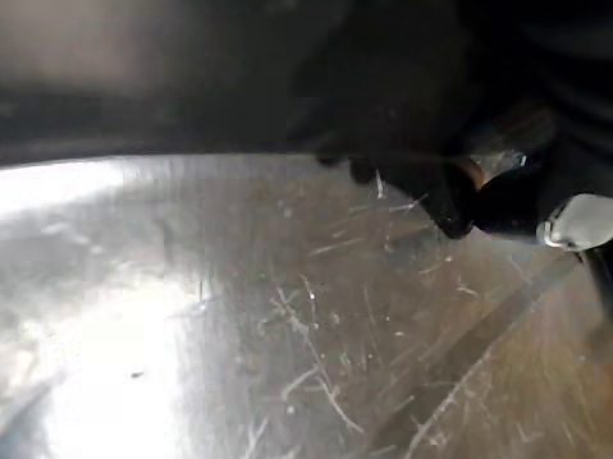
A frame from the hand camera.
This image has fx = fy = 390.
<question>Tell me whether the spot at pixel (443,421) is closer to the camera than the spot at pixel (466,63). (yes/no)</question>
<answer>no</answer>
<question>Say whether the spot at pixel (470,173) sits closer to the lens than the spot at pixel (79,182) does. (yes/no)</question>
<answer>no</answer>
<question>What depth does the camera see the spot at pixel (195,180) at? Answer in a sentence.</question>
<answer>The depth of the spot at pixel (195,180) is 8.1 cm.</answer>
<question>The spot at pixel (396,290) closer than the spot at pixel (447,87)? (yes/no)</question>
<answer>no</answer>
